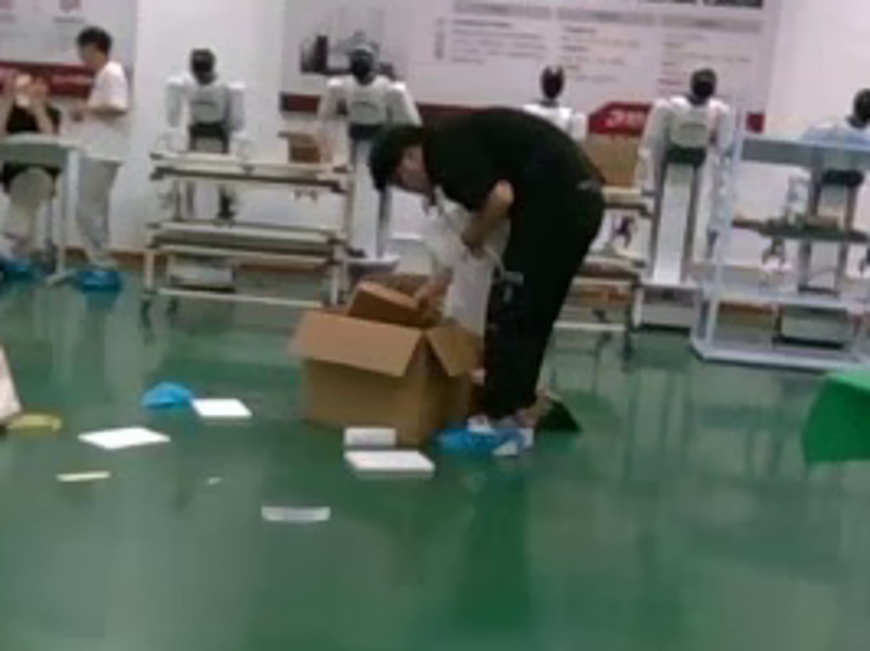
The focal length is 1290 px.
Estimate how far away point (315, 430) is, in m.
4.426
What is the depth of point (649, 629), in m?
3.088
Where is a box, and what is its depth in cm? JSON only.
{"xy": [397, 377], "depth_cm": 436.2}
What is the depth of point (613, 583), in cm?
334.0
